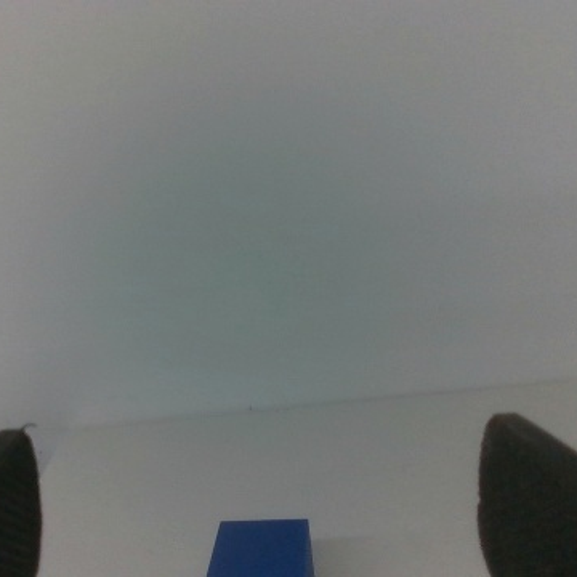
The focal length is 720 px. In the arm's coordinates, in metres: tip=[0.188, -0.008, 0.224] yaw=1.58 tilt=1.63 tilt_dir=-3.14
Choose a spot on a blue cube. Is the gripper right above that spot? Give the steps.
Blue cube: at (262, 550)
Where the gripper would land: below the picture
Offset right in the picture ~ -0.006 m
Offset up in the picture ~ 0.219 m
Picture right, in the arm's axes = (cos(yaw), sin(yaw)) = (cos(1.58), sin(1.58)) = (-0.009, 1.000)
Picture up, in the arm's axes = (-sin(yaw), cos(yaw)) = (-1.000, -0.009)
Move = offset right * picture right + offset up * picture up = -0.006 * (-0.009, 1.000) + 0.219 * (-1.000, -0.009) = (-0.219, -0.008) m
Goal = tip + move = (0.188, -0.008) + (-0.219, -0.008) = (-0.031, -0.016) m
Distance to move = sqrt((-0.219)**2 + (-0.008)**2) = 0.219 m
Lined up (within 0.02 m)? 0.219 >= 0.02, so no
